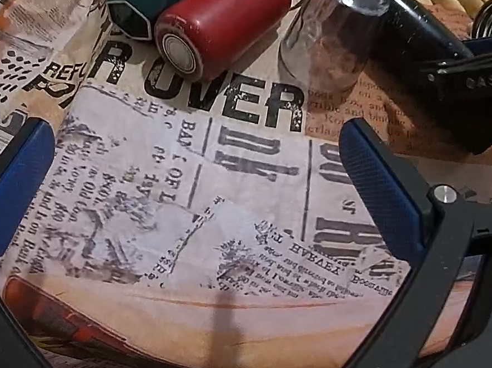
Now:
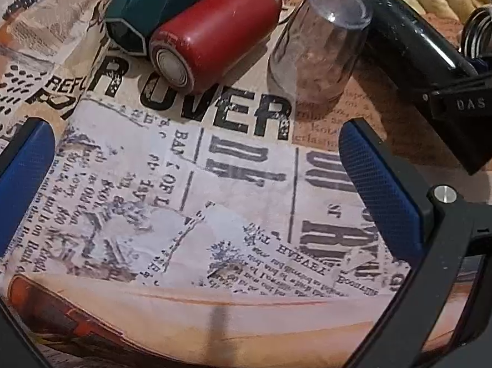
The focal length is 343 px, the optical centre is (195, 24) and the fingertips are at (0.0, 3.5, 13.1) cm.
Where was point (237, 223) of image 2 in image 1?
[248, 220]
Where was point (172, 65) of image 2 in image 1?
[180, 50]
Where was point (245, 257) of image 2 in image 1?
[257, 257]
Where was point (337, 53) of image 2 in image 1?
[353, 40]
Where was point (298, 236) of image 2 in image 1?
[312, 234]
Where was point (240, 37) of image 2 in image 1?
[251, 21]
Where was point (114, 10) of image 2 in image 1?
out of view
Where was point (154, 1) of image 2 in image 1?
out of view
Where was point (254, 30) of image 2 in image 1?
[265, 14]
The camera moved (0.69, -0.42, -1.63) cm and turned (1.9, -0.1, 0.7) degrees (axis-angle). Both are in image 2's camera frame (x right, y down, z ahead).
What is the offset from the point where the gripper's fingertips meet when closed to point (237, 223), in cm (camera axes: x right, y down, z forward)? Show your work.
Same point in image 1: (248, 220)
Lens distortion: too large to triangulate
Depth ≈ 19.8 cm
Right of the camera ≈ 2.8 cm
Down from the camera ≈ 13.2 cm
From the fingertips = (right, down, depth) − fingertips = (2.8, 13.2, 19.8) − (0.0, 3.5, 13.1) = (2.8, 9.7, 6.7) cm
Would closing now pinch that exact spot? no
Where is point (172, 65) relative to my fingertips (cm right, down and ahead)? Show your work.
Same point in image 1: (180, 50)
Lens distortion: small
With the camera's turn undone = (180, 50) rotated by (-1.9, 0.1, -0.7) degrees = (181, 62)
Parallax in x = 181 − 172 = 9 px, too small to triangulate
Depth ≈ 25.1 cm
Right of the camera = (x − centre x) × depth / focal length = (172 − 195) × 25.1 / 343 = -1.7 cm
Down from the camera = (y − centre y) × depth / focal length = (65 − 24) × 25.1 / 343 = 3.0 cm
From the fingertips = (right, down, depth) − fingertips = (-1.7, 3.0, 25.1) − (0.0, 3.5, 13.1) = (-1.7, -0.5, 12.0) cm
Would closing now pinch that exact spot? no
